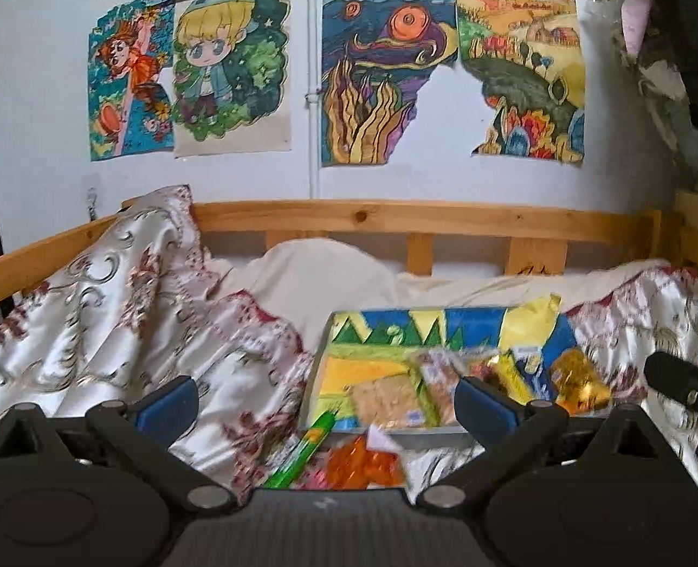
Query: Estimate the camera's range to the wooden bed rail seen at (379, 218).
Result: 70.1 centimetres
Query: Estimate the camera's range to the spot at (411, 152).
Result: 72.0 centimetres
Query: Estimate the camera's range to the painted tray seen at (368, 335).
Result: 60.5 centimetres
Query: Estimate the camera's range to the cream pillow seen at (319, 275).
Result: 65.6 centimetres
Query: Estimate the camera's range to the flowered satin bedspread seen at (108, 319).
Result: 44.2 centimetres
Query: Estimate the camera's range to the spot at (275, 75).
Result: 69.3 centimetres
